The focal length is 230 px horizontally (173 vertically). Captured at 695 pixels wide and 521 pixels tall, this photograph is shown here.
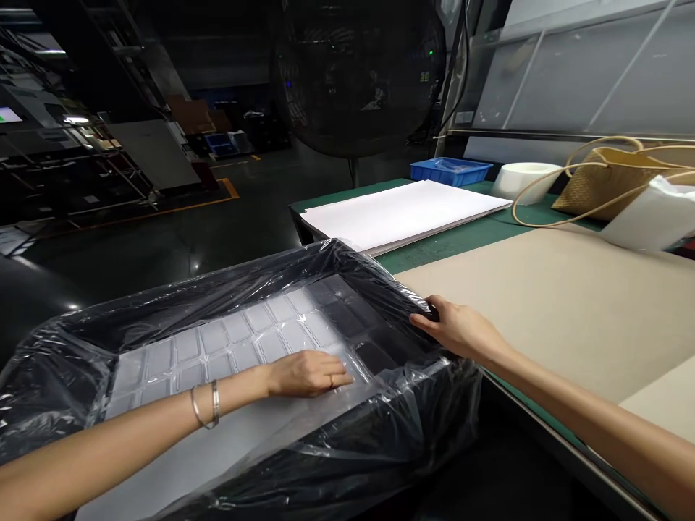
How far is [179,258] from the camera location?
1.892 meters

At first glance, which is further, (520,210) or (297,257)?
(520,210)

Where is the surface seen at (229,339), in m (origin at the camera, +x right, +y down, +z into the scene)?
(-0.235, 0.209, 0.444)

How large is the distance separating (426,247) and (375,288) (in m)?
0.213

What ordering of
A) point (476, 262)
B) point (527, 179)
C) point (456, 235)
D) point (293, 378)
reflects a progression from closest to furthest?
point (293, 378)
point (476, 262)
point (456, 235)
point (527, 179)

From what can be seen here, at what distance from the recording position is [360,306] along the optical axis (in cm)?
49.7

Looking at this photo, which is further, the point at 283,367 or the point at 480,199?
the point at 480,199

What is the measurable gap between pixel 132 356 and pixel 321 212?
602mm

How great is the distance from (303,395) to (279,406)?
0.086 meters

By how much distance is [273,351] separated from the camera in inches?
16.36

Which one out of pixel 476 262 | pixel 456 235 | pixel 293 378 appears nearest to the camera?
pixel 293 378

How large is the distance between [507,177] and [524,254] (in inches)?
14.87

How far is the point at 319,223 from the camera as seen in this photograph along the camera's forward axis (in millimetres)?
604

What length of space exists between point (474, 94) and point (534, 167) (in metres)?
0.425

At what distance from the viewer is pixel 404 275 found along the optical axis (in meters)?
0.450

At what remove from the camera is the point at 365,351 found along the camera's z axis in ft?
1.337

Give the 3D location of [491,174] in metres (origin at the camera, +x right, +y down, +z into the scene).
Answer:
(0.527, -0.418, 0.878)

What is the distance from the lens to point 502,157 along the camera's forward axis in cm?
85.6

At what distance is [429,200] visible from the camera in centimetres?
66.4

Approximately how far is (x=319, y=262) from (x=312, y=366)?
26.0 centimetres

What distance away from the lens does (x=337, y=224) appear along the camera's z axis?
1.919 ft

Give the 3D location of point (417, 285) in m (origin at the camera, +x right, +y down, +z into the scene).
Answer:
(0.126, 0.061, 0.426)

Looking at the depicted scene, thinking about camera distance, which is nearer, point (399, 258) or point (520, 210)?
point (399, 258)
